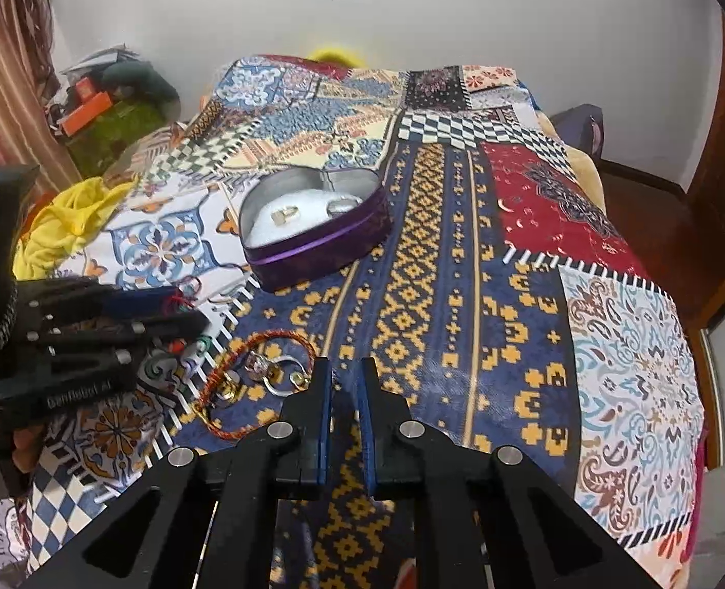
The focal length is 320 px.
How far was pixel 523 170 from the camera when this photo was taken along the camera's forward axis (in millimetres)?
239

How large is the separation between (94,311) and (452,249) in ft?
0.744

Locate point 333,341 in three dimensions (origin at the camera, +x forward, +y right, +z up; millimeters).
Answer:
(159, -14, -23)

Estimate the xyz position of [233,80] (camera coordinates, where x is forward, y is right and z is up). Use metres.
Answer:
(0.526, -0.267, 0.459)

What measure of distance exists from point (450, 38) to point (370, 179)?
1306mm

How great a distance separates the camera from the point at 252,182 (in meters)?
0.273

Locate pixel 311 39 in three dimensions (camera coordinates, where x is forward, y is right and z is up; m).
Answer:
(1.052, -0.198, 1.123)

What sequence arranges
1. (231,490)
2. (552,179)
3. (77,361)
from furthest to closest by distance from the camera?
(552,179)
(77,361)
(231,490)

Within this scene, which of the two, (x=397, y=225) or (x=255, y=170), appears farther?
(x=255, y=170)

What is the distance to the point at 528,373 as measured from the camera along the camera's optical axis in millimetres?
126

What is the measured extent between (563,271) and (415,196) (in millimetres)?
121

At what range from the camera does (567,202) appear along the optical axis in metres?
0.211

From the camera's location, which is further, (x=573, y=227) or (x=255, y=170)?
(x=255, y=170)

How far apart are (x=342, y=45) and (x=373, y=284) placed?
1.397 m

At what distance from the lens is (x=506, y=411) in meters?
0.118

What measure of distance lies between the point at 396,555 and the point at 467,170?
0.863 feet

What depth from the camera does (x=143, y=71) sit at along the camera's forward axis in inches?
40.40

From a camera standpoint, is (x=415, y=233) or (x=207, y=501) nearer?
(x=207, y=501)

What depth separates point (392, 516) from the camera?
10.1 cm

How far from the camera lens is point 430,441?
74mm

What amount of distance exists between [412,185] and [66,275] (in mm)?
306

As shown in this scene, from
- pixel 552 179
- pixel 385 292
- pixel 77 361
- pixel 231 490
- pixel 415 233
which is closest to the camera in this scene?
pixel 231 490

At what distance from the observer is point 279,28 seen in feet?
3.315
